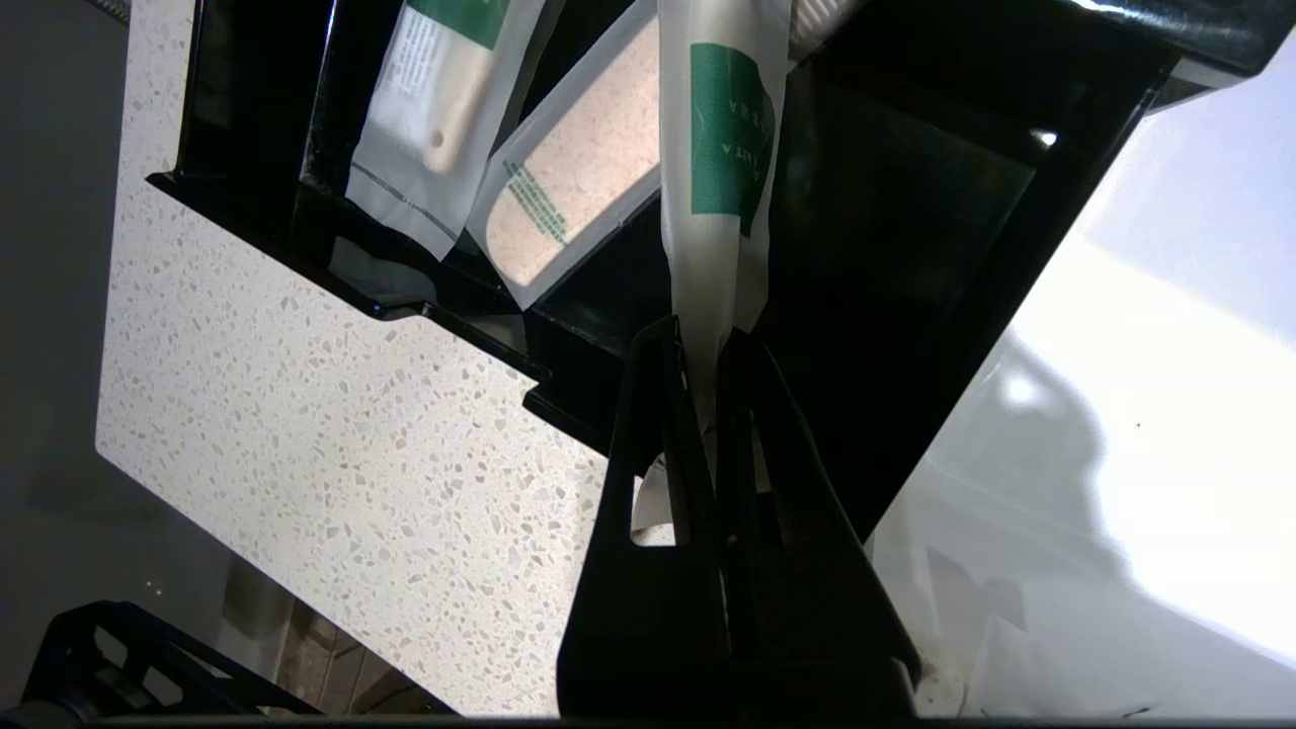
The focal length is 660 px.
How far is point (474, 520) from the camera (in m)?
0.240
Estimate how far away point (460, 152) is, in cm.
18.0
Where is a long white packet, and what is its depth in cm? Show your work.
Pixel: (452, 62)
Endpoints: (375, 88), (497, 132)
Size in the image = √((497 - 375)² + (132 - 88)²) = 130 px
Real size ≈ 3.6 cm
Distance from the camera = focal length × real size / size in the image = 660 × 3.6 / 130 = 18.3 cm
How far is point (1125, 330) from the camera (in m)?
0.163
